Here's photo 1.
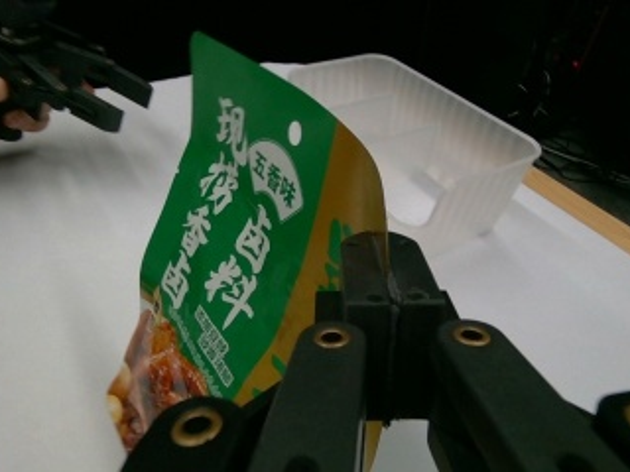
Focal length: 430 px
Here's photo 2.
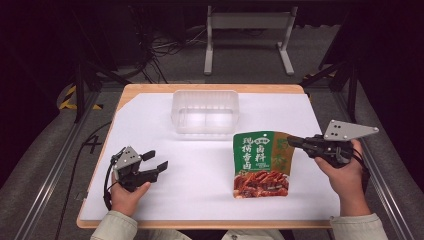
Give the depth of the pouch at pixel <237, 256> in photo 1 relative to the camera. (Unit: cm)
16.8 centimeters
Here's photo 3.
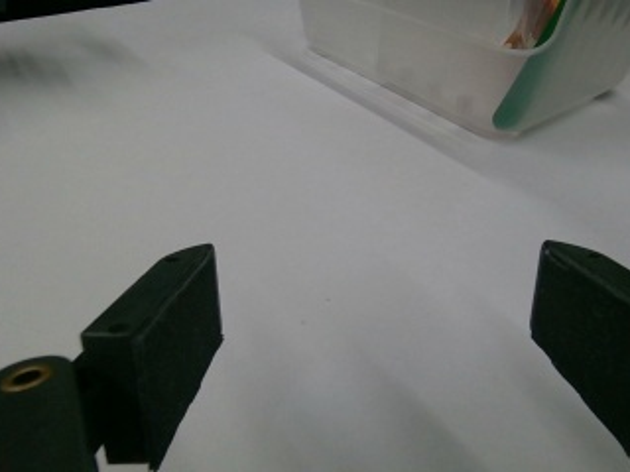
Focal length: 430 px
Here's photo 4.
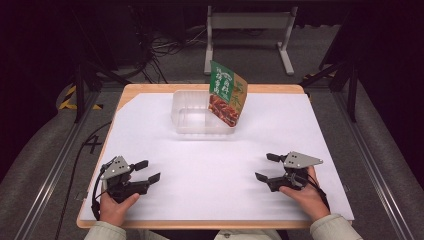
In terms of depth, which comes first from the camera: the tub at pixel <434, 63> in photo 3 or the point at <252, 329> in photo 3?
The point at <252, 329> in photo 3
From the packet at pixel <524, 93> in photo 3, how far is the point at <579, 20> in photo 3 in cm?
3.8 centimeters
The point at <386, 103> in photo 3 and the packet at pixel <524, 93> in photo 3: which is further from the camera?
The point at <386, 103> in photo 3
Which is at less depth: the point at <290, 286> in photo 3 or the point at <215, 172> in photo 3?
The point at <290, 286> in photo 3
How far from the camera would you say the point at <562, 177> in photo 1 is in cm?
168.8 centimeters
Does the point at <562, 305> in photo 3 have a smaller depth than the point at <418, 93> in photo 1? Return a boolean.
True
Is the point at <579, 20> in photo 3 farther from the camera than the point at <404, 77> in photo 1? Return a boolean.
False
